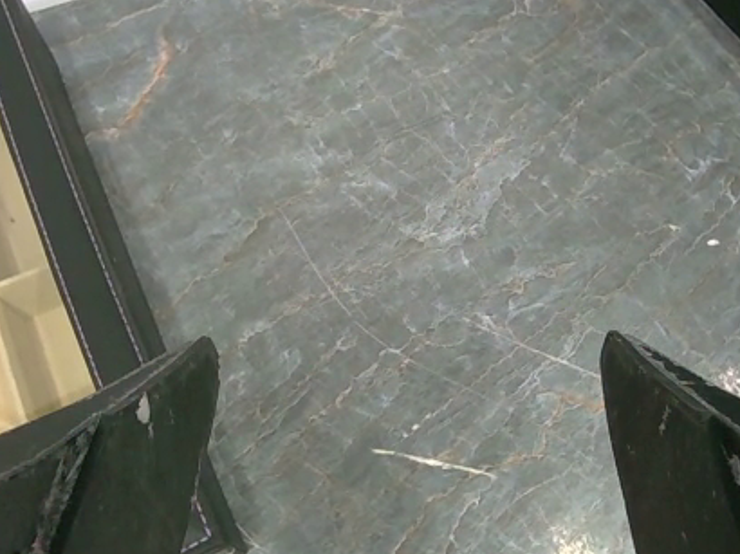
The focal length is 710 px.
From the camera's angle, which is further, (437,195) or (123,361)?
(437,195)

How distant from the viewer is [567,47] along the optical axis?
0.503 meters

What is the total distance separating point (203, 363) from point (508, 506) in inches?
10.91

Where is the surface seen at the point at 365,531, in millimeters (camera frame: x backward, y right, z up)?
(-370, -2, -132)

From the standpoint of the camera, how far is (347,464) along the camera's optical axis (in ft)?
1.258

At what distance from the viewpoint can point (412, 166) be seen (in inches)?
18.03

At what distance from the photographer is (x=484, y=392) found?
0.401 metres

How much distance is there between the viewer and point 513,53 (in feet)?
1.637

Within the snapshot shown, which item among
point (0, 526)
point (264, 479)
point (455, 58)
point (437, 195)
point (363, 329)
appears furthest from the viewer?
point (455, 58)

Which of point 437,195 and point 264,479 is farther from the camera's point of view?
point 437,195

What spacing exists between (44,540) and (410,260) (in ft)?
1.166

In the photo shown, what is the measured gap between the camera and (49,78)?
409mm

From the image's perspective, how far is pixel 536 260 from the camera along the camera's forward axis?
17.12 inches

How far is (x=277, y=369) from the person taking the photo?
0.403 m

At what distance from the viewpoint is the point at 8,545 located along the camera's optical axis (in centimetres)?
7.8

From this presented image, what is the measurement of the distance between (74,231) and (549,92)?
320mm

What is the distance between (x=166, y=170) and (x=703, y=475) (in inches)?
15.99

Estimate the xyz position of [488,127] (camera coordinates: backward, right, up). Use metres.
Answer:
(-0.473, 0.080, 0.101)

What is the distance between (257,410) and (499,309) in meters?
0.151

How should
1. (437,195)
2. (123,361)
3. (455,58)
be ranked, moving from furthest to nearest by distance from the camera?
1. (455,58)
2. (437,195)
3. (123,361)

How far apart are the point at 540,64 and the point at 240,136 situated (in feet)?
0.709

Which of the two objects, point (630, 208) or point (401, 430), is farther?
point (630, 208)

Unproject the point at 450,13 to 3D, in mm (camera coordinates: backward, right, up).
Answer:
(-510, 59, 193)
